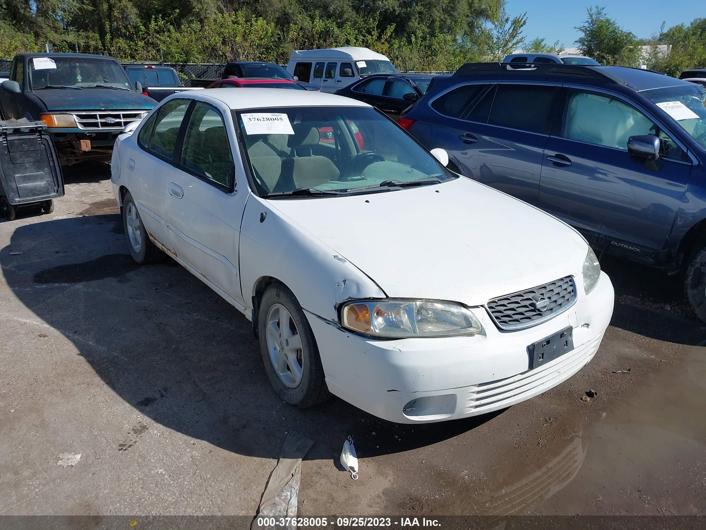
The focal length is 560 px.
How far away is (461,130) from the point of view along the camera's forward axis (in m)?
6.00

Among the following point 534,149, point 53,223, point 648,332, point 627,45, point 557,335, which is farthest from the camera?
point 627,45

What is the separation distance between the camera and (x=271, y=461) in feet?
9.53

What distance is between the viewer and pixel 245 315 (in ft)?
12.0

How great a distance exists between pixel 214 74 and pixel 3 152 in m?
19.2

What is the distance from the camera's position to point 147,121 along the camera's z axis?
199 inches

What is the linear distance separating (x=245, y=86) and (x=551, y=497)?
12302 mm

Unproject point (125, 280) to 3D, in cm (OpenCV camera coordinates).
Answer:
(-203, 14, 504)

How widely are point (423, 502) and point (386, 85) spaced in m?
11.0

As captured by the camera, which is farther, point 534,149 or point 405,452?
point 534,149

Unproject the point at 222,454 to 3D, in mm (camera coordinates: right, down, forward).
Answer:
(-684, 987, 2943)

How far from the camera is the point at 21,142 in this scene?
648 centimetres

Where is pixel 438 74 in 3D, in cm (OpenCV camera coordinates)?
(227, -503, 1490)

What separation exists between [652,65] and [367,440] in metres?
37.8

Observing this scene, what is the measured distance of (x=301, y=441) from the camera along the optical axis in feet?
9.95

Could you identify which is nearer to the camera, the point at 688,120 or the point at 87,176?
the point at 688,120

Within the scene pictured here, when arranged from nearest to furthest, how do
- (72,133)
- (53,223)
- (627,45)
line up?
(53,223) < (72,133) < (627,45)

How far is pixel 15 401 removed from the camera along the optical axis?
333cm

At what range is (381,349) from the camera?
102 inches

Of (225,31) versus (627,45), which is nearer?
(225,31)

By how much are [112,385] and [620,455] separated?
2981mm

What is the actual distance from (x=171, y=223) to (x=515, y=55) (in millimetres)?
20176

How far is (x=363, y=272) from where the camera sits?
2.73 metres
